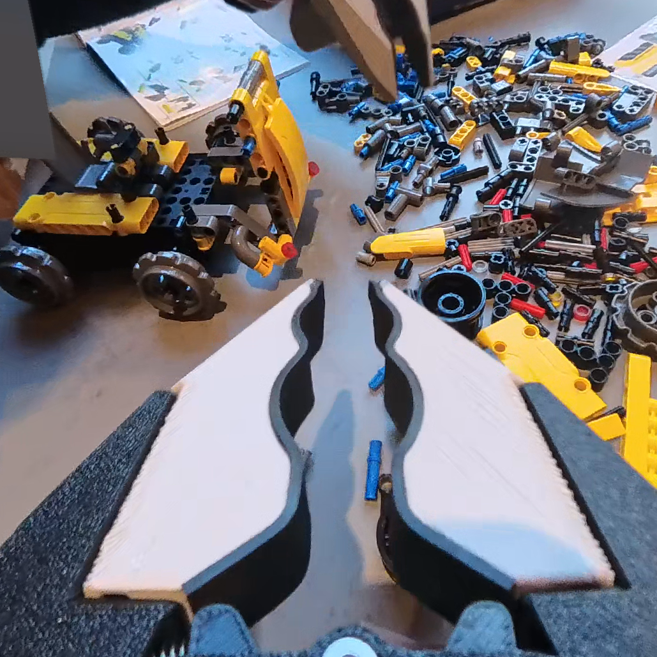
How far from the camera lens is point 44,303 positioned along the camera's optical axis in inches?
11.24

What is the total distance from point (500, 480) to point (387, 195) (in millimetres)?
243

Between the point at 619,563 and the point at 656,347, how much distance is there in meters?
0.18

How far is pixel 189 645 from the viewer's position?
62mm

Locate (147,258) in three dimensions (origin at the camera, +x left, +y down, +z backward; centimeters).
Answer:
(8.2, -3.2, -24.5)

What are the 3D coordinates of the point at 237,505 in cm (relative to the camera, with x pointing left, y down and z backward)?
(1.3, 2.5, -7.3)

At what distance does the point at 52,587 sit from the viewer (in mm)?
64

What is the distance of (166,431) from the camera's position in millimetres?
87

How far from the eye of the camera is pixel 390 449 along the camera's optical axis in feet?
0.69

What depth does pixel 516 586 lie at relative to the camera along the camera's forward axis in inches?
2.42

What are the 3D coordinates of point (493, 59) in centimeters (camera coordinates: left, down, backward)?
(-12.0, -19.0, -36.5)

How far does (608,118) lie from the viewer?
304mm

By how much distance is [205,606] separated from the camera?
0.207 feet

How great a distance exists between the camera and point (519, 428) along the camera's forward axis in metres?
0.09
